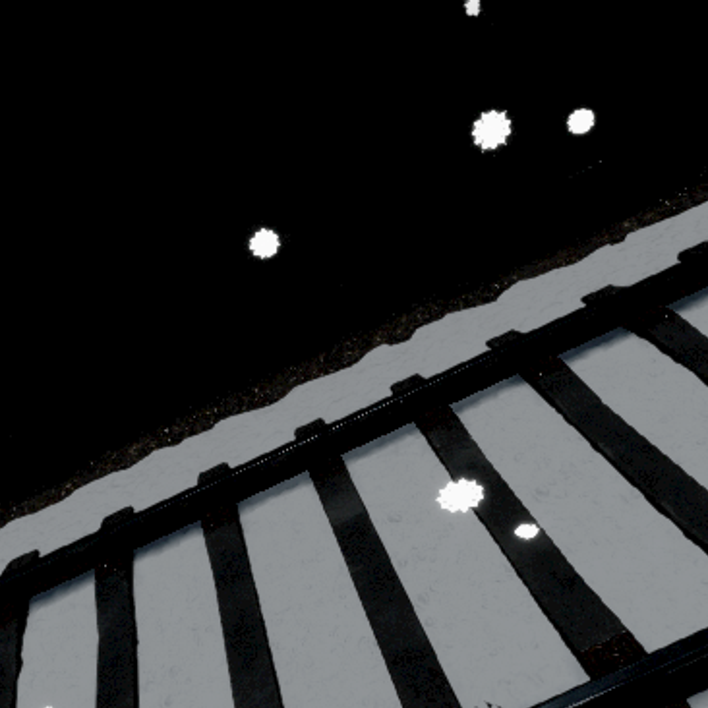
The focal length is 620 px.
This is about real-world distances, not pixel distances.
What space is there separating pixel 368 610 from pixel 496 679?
0.70 metres

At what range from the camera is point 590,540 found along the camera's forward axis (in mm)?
3089

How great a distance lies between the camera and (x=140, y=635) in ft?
11.1

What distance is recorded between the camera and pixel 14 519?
191 inches

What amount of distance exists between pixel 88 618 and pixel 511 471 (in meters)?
2.72

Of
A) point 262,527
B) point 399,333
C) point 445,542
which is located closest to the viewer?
point 445,542

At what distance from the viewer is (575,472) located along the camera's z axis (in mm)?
3453

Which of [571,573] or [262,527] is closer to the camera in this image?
[571,573]

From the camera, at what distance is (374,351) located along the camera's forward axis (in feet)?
17.1

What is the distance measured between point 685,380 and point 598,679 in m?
2.09

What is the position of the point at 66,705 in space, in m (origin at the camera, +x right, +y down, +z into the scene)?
(-1.59, 1.95, 3.13)

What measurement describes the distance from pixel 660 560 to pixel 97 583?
316cm

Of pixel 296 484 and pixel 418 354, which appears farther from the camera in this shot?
pixel 418 354

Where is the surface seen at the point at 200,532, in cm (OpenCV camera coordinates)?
(-102, 119, 390)

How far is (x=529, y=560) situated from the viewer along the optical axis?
119 inches

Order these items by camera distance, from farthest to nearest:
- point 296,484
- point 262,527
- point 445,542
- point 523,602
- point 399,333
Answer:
point 399,333
point 296,484
point 262,527
point 445,542
point 523,602

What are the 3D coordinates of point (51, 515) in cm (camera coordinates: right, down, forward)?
(-244, 131, 468)

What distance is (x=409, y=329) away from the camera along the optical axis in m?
5.31

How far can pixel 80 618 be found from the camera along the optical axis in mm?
3577

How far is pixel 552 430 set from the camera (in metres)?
3.76

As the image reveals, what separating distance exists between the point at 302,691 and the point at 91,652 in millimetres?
1389

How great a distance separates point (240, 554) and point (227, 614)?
392 mm
